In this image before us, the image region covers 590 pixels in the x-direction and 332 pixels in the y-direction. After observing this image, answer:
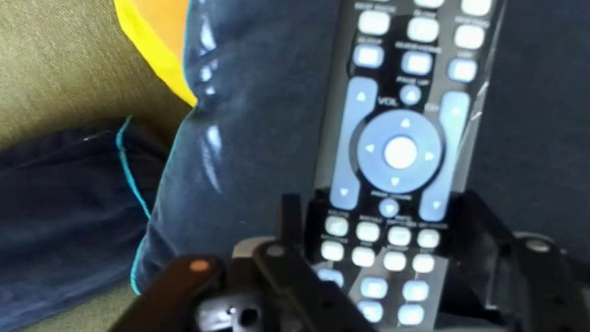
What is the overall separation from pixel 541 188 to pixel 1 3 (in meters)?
0.521

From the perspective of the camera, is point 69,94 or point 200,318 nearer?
point 200,318

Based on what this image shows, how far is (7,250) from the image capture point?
461 mm

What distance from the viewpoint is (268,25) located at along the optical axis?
0.854 ft

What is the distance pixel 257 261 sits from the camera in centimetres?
12.1

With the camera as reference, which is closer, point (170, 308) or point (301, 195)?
point (170, 308)

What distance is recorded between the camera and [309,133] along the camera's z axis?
0.276 m

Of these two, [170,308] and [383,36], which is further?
[383,36]

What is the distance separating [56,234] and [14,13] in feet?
0.769

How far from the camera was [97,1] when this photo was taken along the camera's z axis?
519 millimetres

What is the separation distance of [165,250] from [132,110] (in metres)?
0.275

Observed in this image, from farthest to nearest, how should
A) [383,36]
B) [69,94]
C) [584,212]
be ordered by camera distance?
1. [69,94]
2. [584,212]
3. [383,36]

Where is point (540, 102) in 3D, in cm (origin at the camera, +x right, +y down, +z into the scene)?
(13.0, -3.4, 26.2)

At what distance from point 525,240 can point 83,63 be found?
1.711 ft

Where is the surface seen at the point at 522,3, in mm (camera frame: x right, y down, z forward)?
(113, -81, 247)

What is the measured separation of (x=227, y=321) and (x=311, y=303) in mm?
28

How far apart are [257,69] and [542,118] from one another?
155 mm

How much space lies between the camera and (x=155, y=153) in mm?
517

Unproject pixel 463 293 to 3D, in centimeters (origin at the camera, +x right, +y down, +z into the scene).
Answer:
(10.4, 7.8, 30.7)

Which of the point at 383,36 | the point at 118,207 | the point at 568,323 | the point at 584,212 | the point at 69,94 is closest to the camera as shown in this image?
the point at 568,323

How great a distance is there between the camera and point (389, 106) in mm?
153

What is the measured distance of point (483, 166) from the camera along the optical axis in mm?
276

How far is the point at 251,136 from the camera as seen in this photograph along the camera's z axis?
0.938 ft
